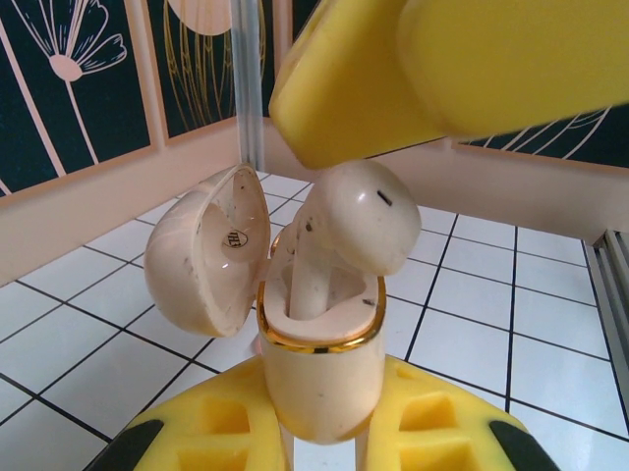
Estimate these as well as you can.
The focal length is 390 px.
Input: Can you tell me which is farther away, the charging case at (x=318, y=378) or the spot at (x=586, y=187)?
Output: spot at (x=586, y=187)
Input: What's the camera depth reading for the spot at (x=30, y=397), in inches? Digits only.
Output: 14.1
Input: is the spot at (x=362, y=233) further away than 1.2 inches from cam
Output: Yes.
